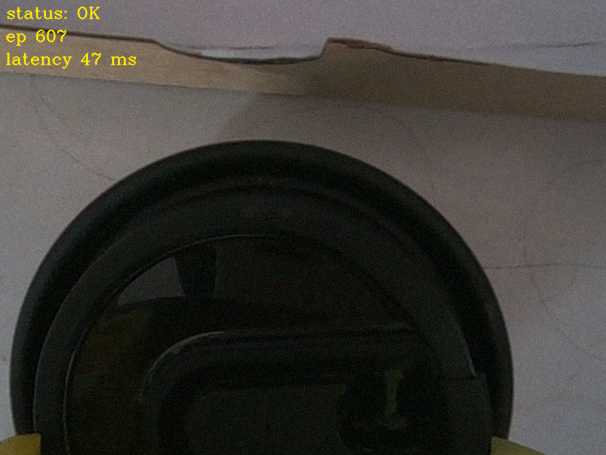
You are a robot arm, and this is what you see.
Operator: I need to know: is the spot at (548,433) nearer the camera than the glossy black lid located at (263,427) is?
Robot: No
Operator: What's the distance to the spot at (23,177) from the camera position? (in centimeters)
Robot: 15.5
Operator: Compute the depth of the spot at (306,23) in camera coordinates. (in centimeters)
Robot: 13.2
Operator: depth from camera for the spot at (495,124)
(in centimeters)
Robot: 16.9
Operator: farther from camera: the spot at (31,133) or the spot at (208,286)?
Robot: spot at (31,133)
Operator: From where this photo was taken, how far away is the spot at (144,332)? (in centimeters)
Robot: 9.1
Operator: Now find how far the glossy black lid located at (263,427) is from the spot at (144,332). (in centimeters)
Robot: 2.4
